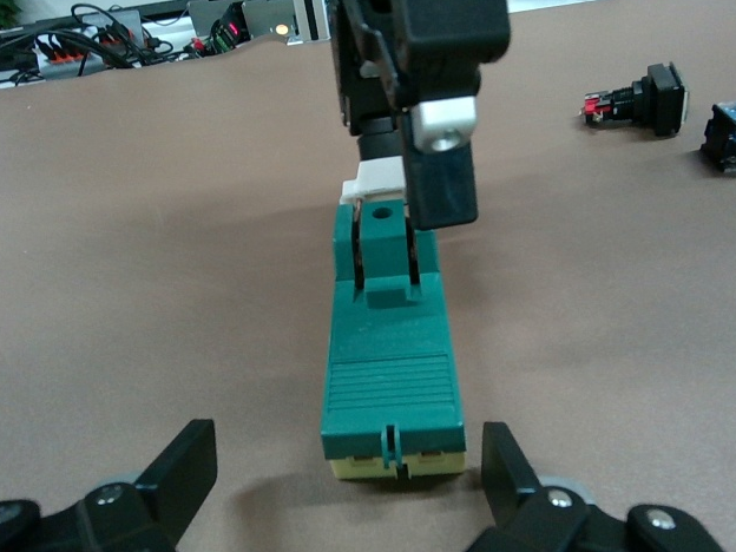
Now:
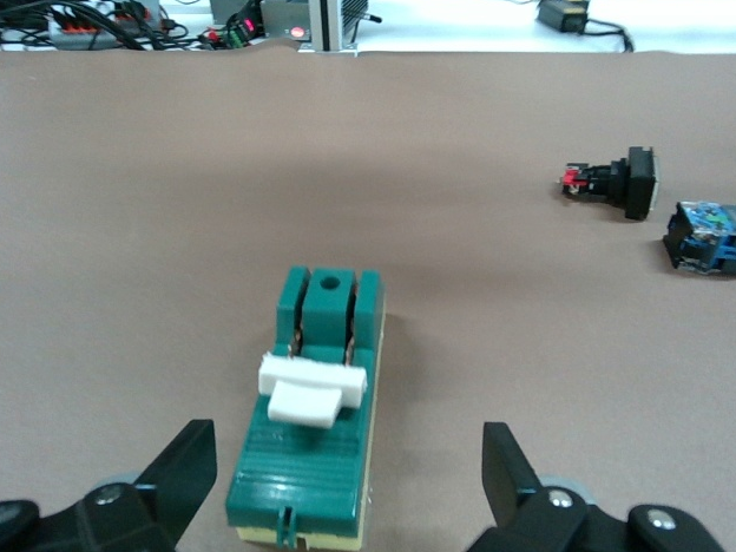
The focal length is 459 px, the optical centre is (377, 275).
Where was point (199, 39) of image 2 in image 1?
[186, 50]
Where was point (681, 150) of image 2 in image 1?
[696, 69]
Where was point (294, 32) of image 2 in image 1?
[278, 29]
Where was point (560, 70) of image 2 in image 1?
[553, 21]
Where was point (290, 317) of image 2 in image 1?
[349, 250]
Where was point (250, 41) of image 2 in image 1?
[236, 45]
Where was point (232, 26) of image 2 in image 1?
[217, 31]
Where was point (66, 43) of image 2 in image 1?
[55, 73]
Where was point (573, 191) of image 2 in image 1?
[598, 118]
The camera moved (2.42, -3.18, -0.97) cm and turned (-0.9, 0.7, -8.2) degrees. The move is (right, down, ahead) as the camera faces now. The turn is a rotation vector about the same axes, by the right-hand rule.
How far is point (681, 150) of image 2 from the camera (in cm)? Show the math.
Match in image 1: (696, 69)
Lens distortion: small
With the camera's turn undone = (696, 69) rotated by (0.9, -0.7, 8.2) degrees = (716, 109)
Parallax in y = 109 - 150 = -41 px
Pixels from centre = 109 - 275 = -166 px
Depth = (focal length * move down - pixels from centre * move ahead) / parallax = (459 * (-3.18) - (-166) * (-0.97)) / (-41) = (-1459.62 - 161.02) / (-41) = -1620.64 / (-41) = 39.5 cm
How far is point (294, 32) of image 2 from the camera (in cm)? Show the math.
Match in image 1: (278, 29)
Lens distortion: small
With the camera's turn undone = (278, 29) rotated by (0.9, -0.7, 8.2) degrees = (308, 7)
Parallax in y = 7 - 32 = -25 px
Pixels from centre = 7 - 275 = -268 px
Depth = (focal length * move down - pixels from centre * move ahead) / parallax = (459 * (-3.18) - (-268) * (-0.97)) / (-25) = (-1459.62 - 259.96) / (-25) = -1719.58 / (-25) = 68.8 cm
